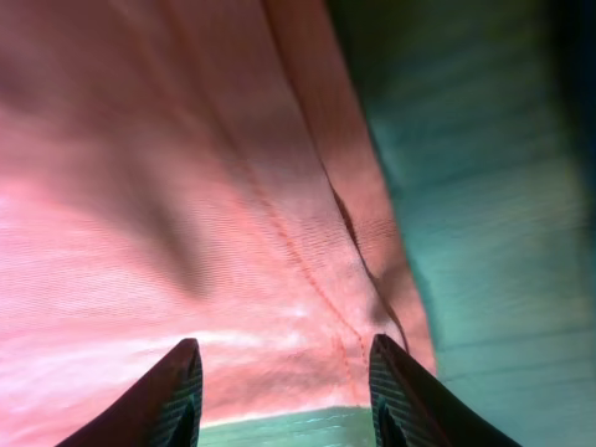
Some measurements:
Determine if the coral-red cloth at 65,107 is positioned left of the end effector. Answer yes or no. yes
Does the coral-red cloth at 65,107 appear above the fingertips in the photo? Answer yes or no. yes
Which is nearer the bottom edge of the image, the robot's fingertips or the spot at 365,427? the spot at 365,427
